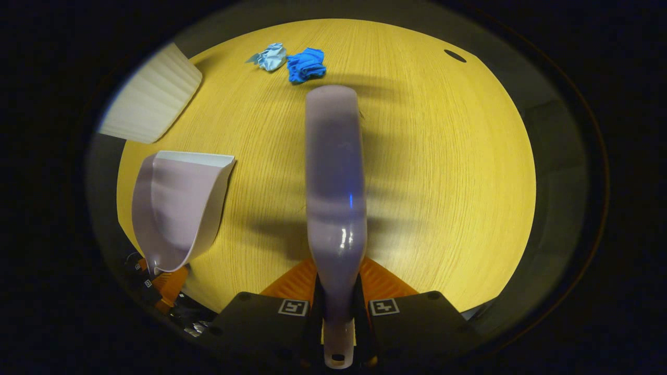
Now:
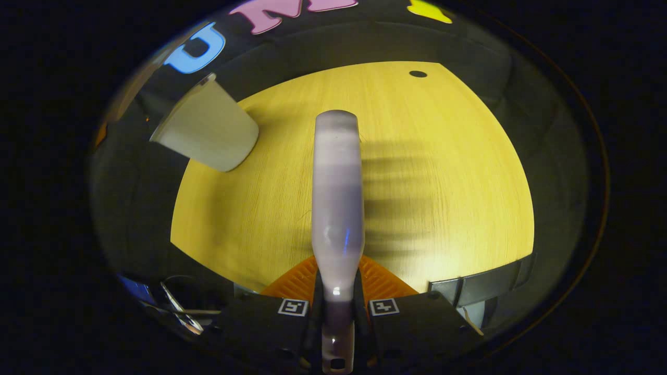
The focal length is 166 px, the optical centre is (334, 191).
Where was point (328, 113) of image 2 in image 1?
moved
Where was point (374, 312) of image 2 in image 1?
on the gripper
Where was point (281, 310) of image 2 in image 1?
on the gripper
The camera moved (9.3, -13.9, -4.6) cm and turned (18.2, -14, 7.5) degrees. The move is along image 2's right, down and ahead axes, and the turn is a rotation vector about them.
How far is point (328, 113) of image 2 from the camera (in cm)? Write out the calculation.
In image 1: it moved, so can't triangulate
Depth by eye ≈ 11.3 cm
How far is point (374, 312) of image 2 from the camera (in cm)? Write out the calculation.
In image 1: it moves with the camera, so can't triangulate
Depth by eye ≈ 5.8 cm
